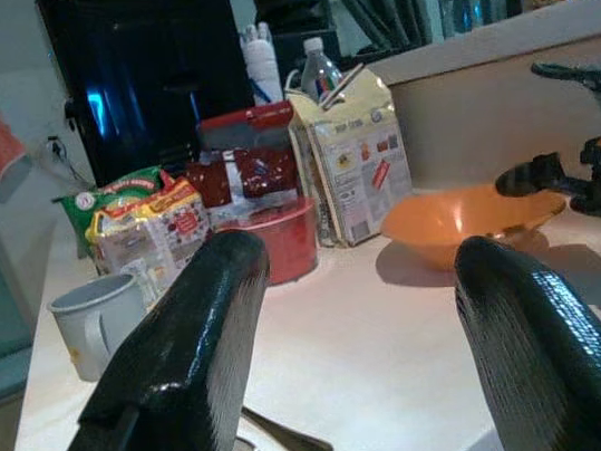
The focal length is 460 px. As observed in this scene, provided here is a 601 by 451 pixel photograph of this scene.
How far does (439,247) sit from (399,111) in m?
0.305

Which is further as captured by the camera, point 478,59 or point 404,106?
point 404,106

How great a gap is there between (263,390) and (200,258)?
292 millimetres

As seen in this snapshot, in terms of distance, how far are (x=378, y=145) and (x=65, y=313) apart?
1.368 ft

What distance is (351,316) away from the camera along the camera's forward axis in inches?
16.95

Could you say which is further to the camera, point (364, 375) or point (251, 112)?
point (251, 112)

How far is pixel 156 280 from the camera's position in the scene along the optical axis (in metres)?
0.577

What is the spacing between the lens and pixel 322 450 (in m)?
0.275

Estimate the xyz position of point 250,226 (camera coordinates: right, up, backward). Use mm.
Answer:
(-58, 0, -533)

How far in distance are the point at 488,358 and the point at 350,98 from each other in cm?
58.5

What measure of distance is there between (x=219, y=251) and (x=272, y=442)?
246 mm

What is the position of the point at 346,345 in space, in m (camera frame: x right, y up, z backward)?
(0.039, -0.101, -0.382)

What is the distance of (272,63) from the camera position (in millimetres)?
801

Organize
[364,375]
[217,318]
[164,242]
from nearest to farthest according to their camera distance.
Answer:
[217,318], [364,375], [164,242]

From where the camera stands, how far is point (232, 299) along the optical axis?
0.074m

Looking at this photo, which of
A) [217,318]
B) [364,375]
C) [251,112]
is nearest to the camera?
[217,318]

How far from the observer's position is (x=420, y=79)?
23.60 inches

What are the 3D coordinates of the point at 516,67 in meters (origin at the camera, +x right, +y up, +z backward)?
(0.243, 0.177, -0.489)

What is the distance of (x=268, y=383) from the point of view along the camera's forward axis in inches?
14.12

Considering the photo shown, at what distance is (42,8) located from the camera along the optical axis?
65.7 centimetres

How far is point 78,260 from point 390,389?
81.3cm

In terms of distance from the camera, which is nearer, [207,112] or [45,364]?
[45,364]

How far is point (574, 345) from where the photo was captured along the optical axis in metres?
0.061
